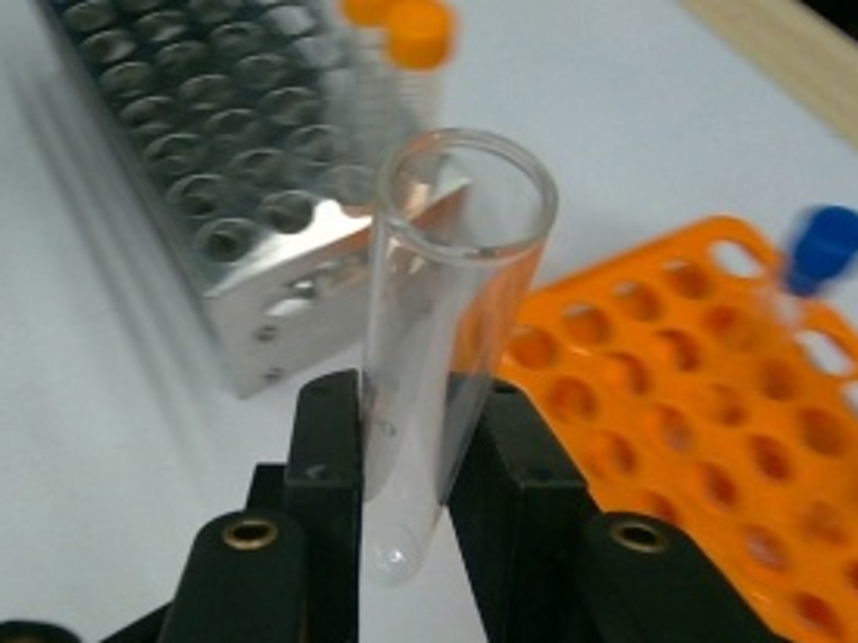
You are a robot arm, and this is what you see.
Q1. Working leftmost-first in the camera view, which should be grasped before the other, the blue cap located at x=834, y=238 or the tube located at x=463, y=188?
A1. The tube.

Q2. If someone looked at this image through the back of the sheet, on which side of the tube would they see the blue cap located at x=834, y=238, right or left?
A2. Left.

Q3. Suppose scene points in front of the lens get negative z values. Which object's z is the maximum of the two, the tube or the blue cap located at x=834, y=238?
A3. The tube.

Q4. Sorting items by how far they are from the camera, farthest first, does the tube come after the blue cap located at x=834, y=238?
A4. Yes.

